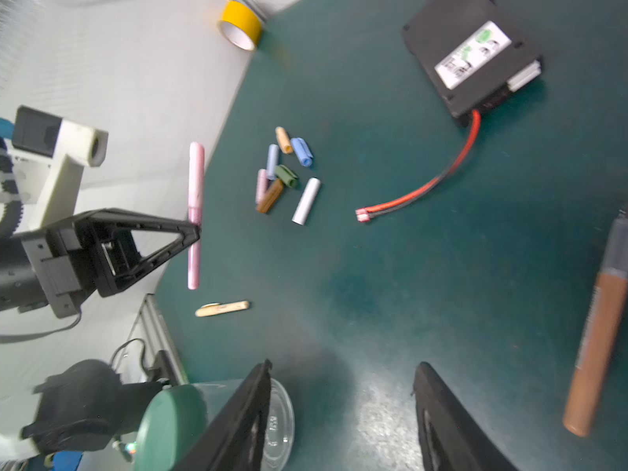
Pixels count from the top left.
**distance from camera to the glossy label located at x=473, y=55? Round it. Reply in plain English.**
The glossy label located at x=473, y=55 lies at roughly 20 centimeters from the camera.

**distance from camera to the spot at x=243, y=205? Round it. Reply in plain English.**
The spot at x=243, y=205 lies at roughly 48 centimeters from the camera.

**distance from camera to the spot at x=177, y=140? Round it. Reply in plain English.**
The spot at x=177, y=140 lies at roughly 68 centimeters from the camera.

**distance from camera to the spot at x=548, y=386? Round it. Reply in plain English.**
The spot at x=548, y=386 lies at roughly 14 centimeters from the camera.

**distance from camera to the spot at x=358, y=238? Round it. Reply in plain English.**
The spot at x=358, y=238 lies at roughly 27 centimeters from the camera.

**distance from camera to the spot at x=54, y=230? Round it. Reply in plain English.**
The spot at x=54, y=230 lies at roughly 21 centimeters from the camera.

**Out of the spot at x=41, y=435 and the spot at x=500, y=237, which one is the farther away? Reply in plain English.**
Looking at the spot at x=41, y=435 and the spot at x=500, y=237, the one further back is the spot at x=41, y=435.

